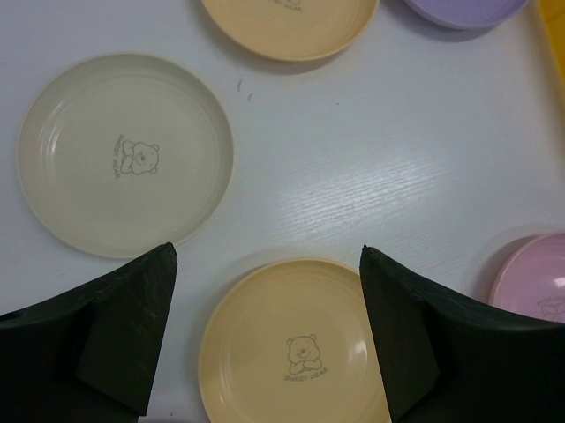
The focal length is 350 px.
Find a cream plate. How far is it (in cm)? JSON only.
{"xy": [124, 154], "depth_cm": 34.0}
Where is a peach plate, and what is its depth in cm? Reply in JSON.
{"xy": [291, 352], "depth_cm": 34.1}
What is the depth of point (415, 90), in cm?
39.2
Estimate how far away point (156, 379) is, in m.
0.326
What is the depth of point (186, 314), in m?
0.336
